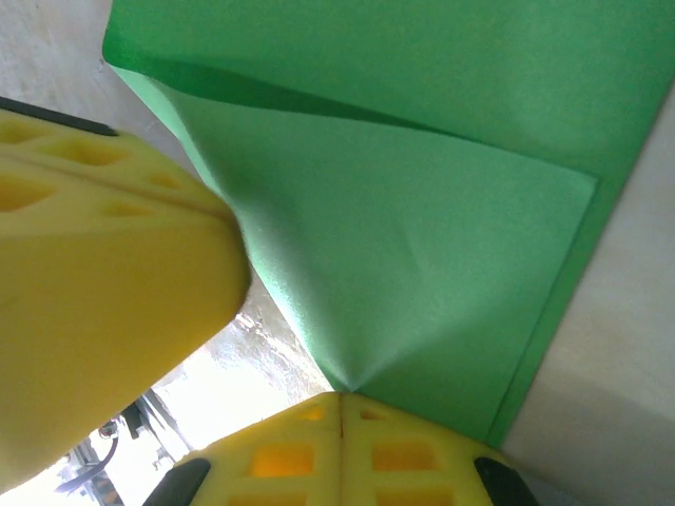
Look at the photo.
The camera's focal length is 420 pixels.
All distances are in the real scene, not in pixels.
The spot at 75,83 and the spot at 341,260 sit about 0.138 metres from each other.
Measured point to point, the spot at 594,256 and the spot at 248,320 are 0.090 metres apart.
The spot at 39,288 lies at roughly 0.045 metres from the camera.
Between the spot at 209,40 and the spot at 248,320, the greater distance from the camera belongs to the spot at 248,320.
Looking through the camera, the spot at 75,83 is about 0.149 metres away.
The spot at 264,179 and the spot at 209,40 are 0.029 metres apart.
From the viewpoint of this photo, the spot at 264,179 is 0.082 metres away.
